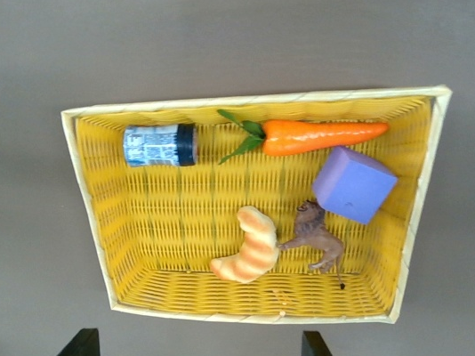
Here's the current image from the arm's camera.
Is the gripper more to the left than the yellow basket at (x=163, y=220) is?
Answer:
no
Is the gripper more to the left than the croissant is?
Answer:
yes
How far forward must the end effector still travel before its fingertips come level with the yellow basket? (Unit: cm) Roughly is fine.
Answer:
32
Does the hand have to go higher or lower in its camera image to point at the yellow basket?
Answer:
up
